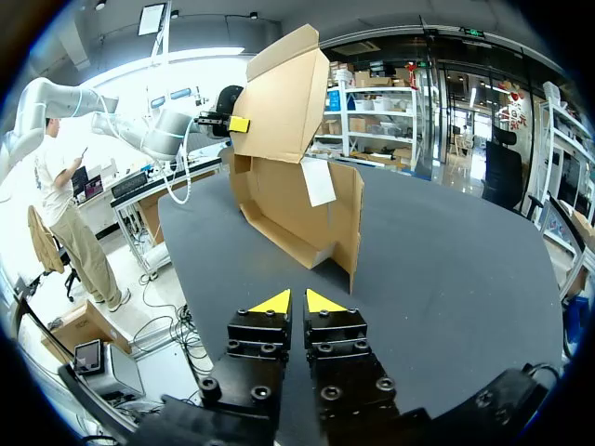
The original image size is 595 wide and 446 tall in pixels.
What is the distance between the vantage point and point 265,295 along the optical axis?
22.0cm

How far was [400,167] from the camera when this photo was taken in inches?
94.32

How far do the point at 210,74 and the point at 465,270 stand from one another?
3.851 metres

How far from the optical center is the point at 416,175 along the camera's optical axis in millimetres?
2208

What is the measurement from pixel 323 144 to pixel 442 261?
3.551 meters

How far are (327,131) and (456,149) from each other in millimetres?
4194

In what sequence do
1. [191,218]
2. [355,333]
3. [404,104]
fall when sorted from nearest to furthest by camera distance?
[355,333] < [191,218] < [404,104]

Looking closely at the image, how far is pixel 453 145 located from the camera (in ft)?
13.260

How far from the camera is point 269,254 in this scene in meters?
0.293

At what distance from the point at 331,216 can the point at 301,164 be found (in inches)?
3.15

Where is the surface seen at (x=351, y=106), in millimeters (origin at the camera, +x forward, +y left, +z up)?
(2625, -825, 1853)

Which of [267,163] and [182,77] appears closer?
[267,163]

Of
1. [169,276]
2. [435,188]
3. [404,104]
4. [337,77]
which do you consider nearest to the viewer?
[435,188]

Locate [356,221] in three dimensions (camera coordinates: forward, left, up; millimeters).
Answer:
(183, -54, 2)

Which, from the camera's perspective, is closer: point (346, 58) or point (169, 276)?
point (169, 276)

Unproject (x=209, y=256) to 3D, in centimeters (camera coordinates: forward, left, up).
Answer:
(29.6, 14.8, -5.5)

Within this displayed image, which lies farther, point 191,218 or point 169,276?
point 169,276

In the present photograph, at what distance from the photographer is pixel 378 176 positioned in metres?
0.597

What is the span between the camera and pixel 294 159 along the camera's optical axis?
0.194 m

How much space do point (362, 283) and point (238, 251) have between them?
196 mm

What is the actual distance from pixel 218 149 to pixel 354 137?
2140mm

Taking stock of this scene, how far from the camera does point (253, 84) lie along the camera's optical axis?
0.843ft

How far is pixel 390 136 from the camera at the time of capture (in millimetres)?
2320
